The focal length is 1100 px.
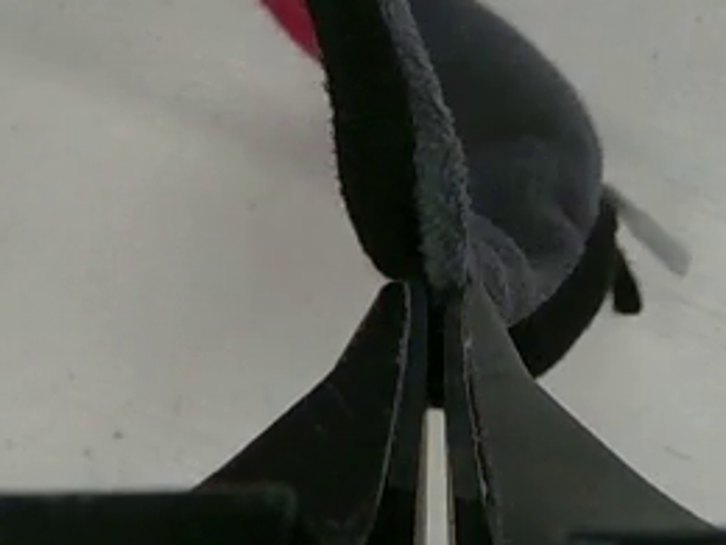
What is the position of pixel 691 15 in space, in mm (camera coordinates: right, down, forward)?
(132, -103, 428)

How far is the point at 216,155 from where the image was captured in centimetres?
47.3

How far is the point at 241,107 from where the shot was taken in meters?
0.471

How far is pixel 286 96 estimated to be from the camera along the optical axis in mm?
467

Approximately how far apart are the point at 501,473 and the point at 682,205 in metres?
0.363

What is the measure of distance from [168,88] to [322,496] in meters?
0.418

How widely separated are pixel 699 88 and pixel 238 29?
0.644ft

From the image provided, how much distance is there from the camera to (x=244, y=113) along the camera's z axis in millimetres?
471

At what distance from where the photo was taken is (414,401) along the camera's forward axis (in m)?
0.102

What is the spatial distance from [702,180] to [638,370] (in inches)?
3.10

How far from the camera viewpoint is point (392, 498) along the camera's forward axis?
80 millimetres

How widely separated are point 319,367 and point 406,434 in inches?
14.33

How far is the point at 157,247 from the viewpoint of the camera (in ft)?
1.563

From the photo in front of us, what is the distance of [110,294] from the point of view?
48.0 cm

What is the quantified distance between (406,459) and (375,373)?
19 millimetres

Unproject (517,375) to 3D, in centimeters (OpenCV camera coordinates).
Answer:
(1.5, 1.0, 10.9)

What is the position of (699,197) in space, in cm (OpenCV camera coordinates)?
(13.3, -3.0, 42.4)

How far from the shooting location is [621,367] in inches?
16.86
